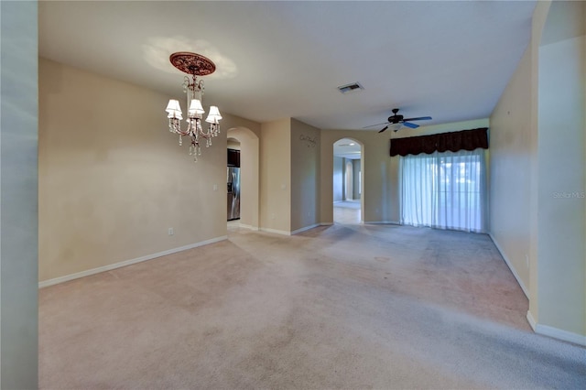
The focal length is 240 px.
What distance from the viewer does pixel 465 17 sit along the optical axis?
7.05 ft

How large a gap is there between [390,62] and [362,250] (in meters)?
2.93

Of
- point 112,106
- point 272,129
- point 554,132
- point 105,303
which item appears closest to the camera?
point 554,132

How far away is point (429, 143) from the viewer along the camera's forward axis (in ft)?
19.8

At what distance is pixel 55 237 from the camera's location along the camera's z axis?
2906 mm

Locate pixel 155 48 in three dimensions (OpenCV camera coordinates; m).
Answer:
(-1.48, -1.58, 2.58)

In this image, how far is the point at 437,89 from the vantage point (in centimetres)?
375

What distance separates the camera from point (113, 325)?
2.08m

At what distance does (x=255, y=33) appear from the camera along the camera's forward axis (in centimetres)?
235

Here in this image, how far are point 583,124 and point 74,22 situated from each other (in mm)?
4286

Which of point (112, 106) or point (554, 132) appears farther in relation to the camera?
point (112, 106)

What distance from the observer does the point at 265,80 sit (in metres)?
3.39

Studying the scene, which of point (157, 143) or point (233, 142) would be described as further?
point (233, 142)

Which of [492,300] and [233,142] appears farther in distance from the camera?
[233,142]

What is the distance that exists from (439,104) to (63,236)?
6182 millimetres

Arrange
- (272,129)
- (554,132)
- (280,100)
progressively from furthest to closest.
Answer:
(272,129)
(280,100)
(554,132)

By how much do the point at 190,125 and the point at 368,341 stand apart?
306 cm

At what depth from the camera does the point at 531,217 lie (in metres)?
2.10

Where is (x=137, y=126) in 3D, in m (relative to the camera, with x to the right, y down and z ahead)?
(-2.35, -1.03, 3.63)

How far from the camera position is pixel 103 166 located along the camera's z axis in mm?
3299

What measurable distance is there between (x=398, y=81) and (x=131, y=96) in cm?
391

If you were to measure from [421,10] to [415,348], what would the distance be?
2.74m

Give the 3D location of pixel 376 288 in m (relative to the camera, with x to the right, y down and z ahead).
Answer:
(0.96, 1.08, 2.76)
